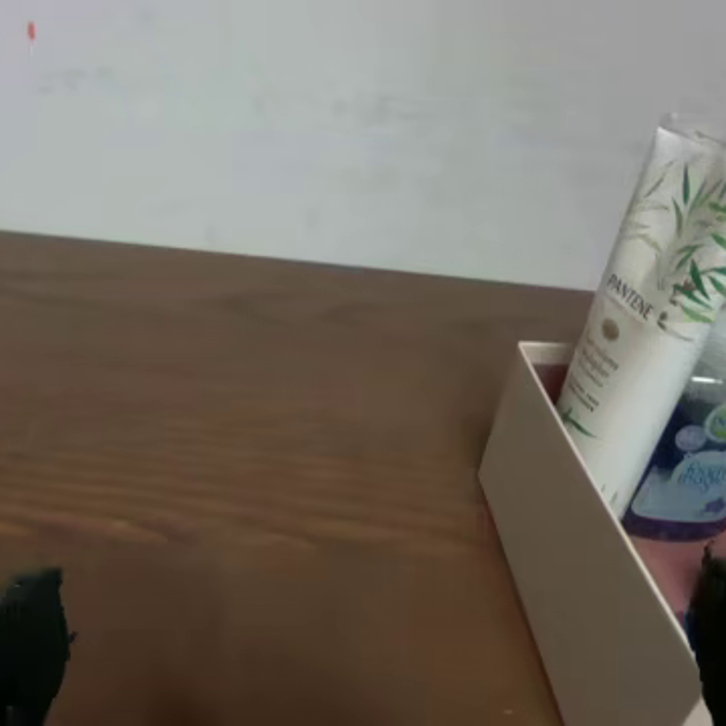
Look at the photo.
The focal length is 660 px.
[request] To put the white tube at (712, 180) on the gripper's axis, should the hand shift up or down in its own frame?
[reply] up
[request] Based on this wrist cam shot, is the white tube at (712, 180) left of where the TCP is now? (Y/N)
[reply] N
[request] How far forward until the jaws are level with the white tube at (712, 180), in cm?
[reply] ~18.0 cm
